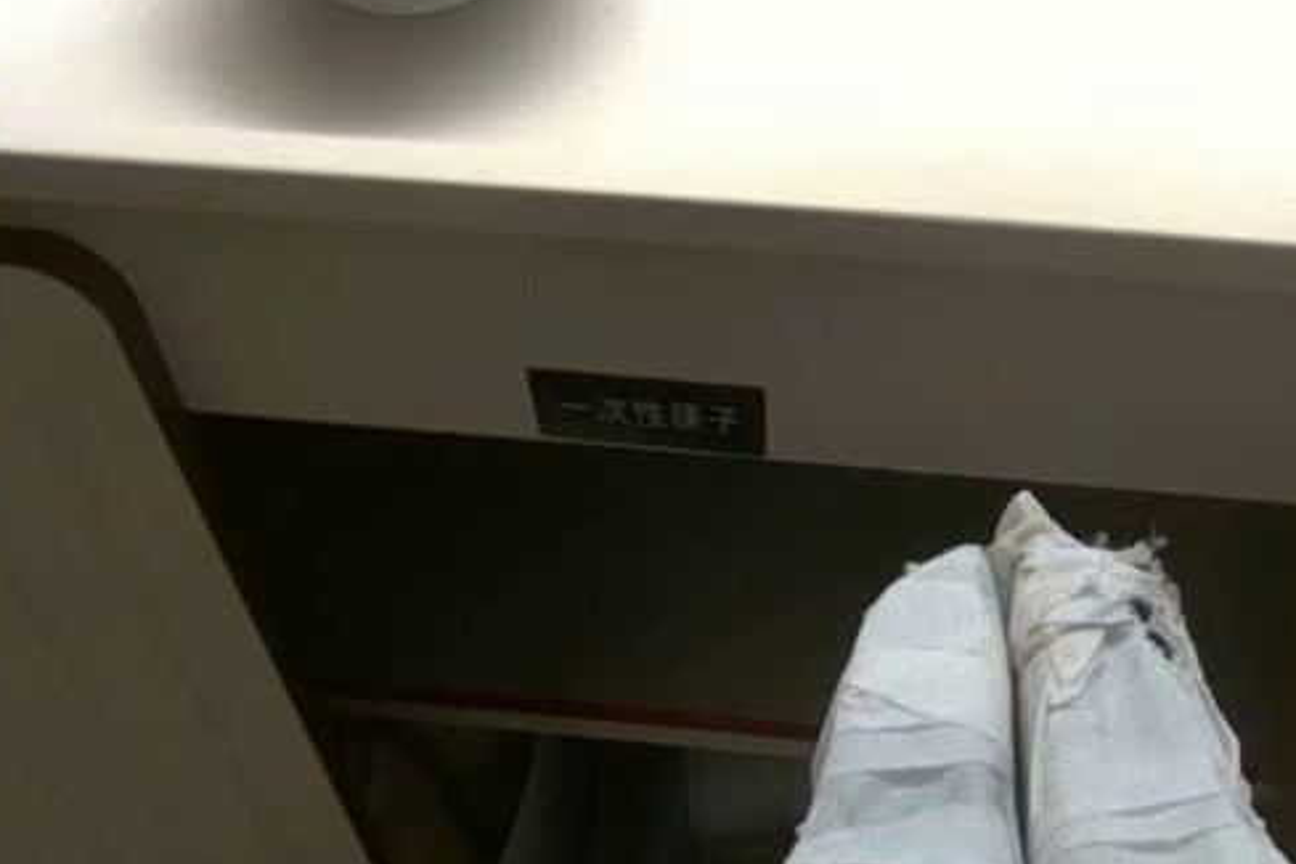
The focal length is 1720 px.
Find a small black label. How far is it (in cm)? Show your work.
Location: (616, 409)
Opposite edges: (533, 401), (763, 422)
Span in the image = sqrt((763 - 533)^2 + (422 - 401)^2) = 231 px
True span: about 6.8 cm
Distance from the camera = focal length * true span / span in the image = 1720 * 6.8 / 231 = 50.6 cm
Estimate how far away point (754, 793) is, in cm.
109.7
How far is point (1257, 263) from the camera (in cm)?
42.5
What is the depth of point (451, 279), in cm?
46.0
